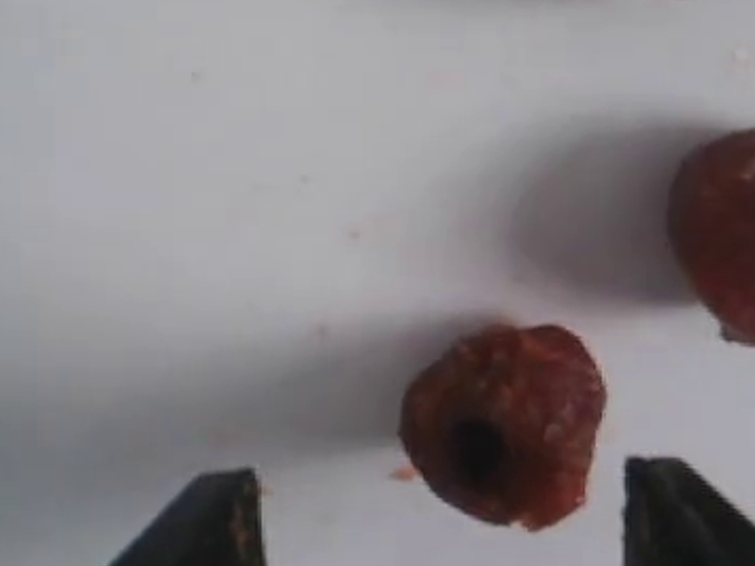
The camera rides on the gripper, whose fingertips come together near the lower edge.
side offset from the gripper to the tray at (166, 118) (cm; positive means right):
-3.6
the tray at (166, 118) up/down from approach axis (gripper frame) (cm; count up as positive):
4.1
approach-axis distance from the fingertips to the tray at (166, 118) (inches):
1.4
